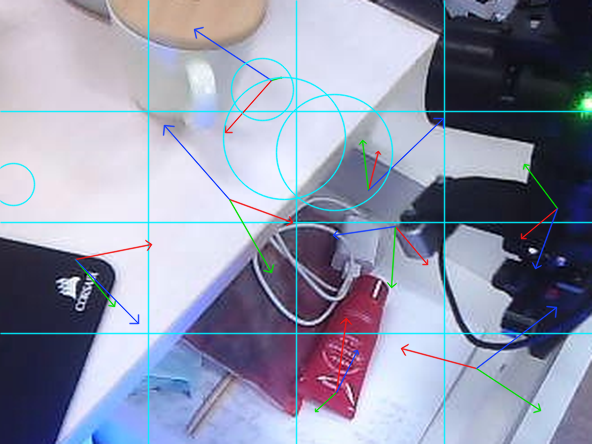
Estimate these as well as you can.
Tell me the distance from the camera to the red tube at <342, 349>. 65.5 cm
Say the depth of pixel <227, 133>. 58.5 cm
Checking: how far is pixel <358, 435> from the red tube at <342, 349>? 7.0 cm
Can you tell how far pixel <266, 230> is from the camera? 54.6 cm
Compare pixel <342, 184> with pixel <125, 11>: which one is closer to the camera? Pixel <125, 11>
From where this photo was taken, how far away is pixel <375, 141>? 74.6 cm
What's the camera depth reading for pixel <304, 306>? 67.2 cm
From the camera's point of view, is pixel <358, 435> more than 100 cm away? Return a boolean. False
